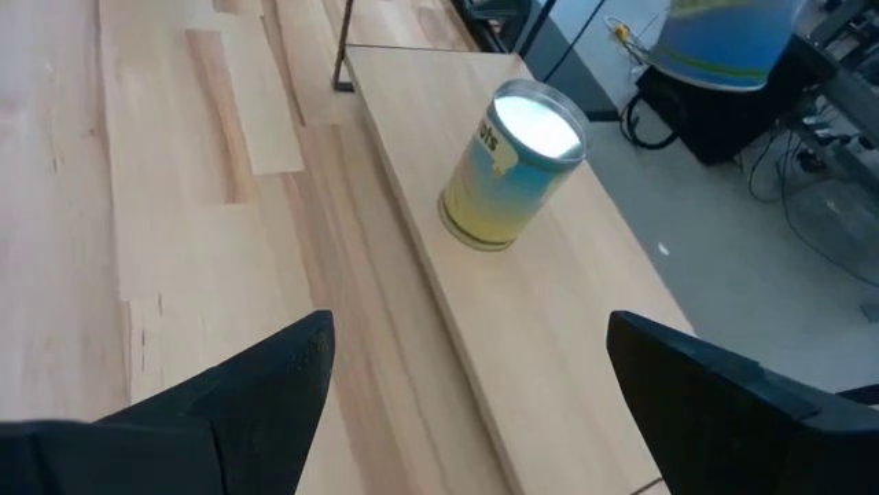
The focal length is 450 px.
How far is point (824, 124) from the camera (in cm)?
233.6
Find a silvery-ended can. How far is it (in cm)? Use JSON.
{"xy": [526, 150], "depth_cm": 25.2}
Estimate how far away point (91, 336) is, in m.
0.257
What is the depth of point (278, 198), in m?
0.347
